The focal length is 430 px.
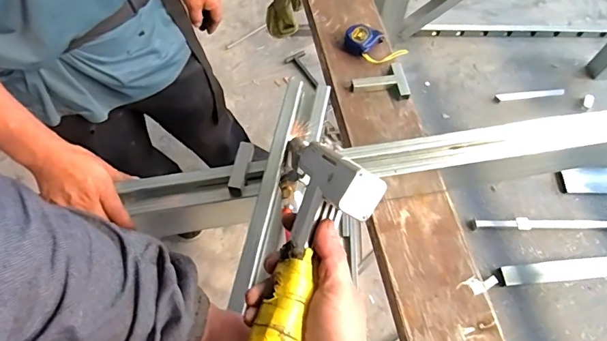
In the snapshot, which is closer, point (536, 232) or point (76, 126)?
point (76, 126)

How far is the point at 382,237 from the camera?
723mm

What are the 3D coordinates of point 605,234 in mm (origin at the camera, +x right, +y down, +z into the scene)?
(1025, 216, 1450)

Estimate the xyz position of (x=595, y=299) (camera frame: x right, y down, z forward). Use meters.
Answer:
(0.920, 0.406, 1.351)

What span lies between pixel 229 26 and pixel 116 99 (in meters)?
1.137

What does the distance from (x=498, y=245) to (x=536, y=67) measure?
825mm

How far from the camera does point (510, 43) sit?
180.8cm

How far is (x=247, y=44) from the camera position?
5.732ft

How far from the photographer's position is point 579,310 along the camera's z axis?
1328 mm

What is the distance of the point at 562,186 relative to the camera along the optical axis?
1.522m

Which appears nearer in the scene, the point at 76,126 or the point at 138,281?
the point at 138,281

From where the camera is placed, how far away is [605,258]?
4.612 feet

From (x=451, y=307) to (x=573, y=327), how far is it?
915mm

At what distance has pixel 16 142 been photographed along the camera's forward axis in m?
0.564

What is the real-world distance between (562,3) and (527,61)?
424mm

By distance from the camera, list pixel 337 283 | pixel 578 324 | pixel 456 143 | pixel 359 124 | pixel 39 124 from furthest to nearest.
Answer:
pixel 578 324
pixel 359 124
pixel 456 143
pixel 39 124
pixel 337 283

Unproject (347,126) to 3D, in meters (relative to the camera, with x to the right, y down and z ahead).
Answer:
(0.084, -0.084, 0.822)

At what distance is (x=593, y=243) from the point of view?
56.43 inches

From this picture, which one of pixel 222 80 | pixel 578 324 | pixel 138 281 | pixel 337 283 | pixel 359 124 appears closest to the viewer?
pixel 138 281

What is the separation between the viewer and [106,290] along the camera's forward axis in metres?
0.300

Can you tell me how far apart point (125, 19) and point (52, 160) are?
10.02 inches

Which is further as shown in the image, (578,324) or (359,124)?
(578,324)

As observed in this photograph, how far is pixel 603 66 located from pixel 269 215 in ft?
5.925
